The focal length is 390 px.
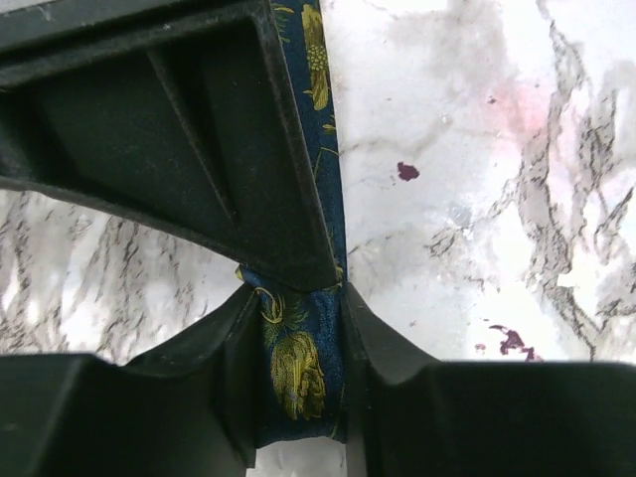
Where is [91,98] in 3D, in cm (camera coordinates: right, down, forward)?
(-5.0, -3.1, 8.4)

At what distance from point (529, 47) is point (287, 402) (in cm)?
17.9

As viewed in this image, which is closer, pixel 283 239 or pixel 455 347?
pixel 283 239

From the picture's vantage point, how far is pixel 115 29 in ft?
0.23

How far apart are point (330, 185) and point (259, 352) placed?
70 mm

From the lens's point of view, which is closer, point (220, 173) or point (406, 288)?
point (220, 173)

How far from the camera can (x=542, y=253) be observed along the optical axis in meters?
0.15

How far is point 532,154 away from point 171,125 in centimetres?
14.5

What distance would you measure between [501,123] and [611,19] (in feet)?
0.24

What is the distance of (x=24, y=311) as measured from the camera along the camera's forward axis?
0.16 metres

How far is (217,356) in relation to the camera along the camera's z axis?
78mm

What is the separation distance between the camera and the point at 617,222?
0.513ft

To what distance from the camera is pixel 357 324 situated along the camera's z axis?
0.10 metres

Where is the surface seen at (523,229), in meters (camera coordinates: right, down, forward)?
(0.082, -0.006, 0.158)

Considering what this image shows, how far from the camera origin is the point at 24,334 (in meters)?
0.16

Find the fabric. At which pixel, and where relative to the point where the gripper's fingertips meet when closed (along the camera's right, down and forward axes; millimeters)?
(299, 369), offset (0, 20, -30)

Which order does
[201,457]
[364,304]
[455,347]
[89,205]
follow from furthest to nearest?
1. [455,347]
2. [364,304]
3. [89,205]
4. [201,457]

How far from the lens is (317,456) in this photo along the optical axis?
14.5 centimetres
